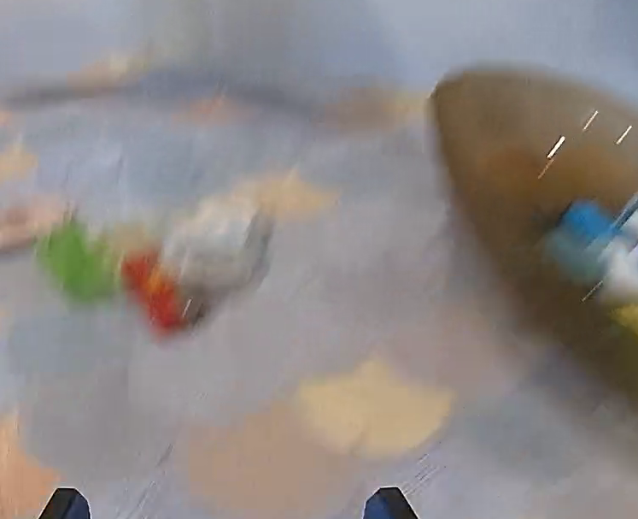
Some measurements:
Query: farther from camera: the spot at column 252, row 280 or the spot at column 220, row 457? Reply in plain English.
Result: Between the spot at column 252, row 280 and the spot at column 220, row 457, the more distant from the lens is the spot at column 252, row 280.
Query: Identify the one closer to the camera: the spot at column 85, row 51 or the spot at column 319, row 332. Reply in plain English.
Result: The spot at column 85, row 51 and the spot at column 319, row 332 differ in depth, and the closer of them is the spot at column 319, row 332.
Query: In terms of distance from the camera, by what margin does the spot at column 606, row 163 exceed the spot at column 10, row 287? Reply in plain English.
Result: Behind the spot at column 10, row 287, at a greater camera distance, sits the spot at column 606, row 163, by 8.9 cm.
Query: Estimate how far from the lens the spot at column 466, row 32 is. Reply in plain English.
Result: The image puts the spot at column 466, row 32 at a depth of 39.3 cm.
